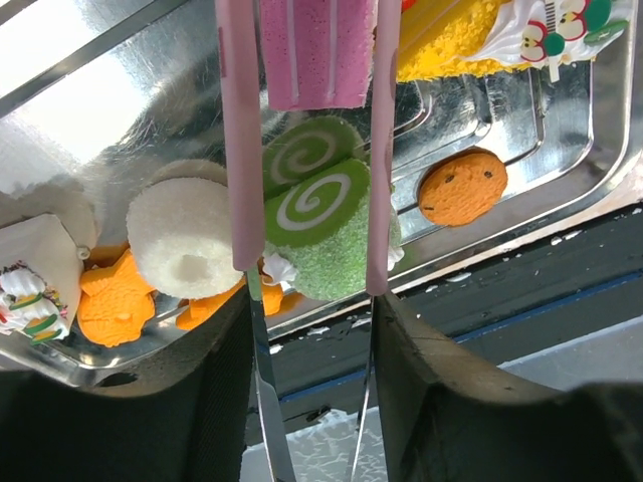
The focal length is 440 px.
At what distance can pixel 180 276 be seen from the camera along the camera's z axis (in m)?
0.186

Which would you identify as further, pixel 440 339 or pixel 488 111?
pixel 488 111

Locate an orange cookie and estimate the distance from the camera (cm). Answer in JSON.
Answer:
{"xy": [462, 187], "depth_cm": 20.4}

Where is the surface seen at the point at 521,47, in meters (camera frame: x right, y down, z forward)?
(0.060, -0.058, 0.130)

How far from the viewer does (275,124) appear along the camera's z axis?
17.8 centimetres

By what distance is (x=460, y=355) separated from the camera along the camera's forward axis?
0.294ft

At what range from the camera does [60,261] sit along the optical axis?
0.612 ft

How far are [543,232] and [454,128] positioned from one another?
10.0cm

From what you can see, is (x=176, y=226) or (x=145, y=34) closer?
(x=145, y=34)

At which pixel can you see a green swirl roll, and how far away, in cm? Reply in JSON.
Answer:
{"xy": [324, 216], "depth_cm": 17.1}

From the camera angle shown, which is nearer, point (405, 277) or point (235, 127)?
point (235, 127)

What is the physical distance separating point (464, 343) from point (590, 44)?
21.8 cm

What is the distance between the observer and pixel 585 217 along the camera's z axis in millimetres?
246

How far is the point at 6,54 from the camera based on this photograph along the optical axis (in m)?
0.144

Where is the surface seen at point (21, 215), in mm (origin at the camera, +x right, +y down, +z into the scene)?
(-132, -11, 187)

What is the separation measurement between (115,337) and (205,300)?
0.177ft

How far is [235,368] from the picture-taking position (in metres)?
0.105

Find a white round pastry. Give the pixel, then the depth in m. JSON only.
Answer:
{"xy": [183, 236], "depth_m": 0.173}

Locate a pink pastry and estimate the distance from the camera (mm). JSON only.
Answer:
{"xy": [313, 50], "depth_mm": 118}

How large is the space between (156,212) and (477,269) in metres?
0.185

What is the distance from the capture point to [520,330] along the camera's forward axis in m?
0.306
